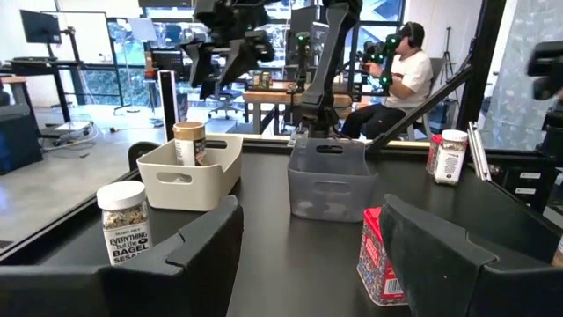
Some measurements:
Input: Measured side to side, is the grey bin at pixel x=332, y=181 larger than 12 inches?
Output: No.
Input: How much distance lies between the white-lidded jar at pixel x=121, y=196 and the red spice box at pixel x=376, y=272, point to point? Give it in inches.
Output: ~12.0 inches
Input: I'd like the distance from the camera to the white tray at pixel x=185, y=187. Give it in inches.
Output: I'd estimate 19.2 inches.
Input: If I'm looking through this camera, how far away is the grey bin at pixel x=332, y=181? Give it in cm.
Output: About 46.1 centimeters.
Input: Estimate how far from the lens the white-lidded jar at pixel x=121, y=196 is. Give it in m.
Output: 0.328 meters.
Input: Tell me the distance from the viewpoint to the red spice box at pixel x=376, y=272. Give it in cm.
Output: It's 32.2 centimeters away.
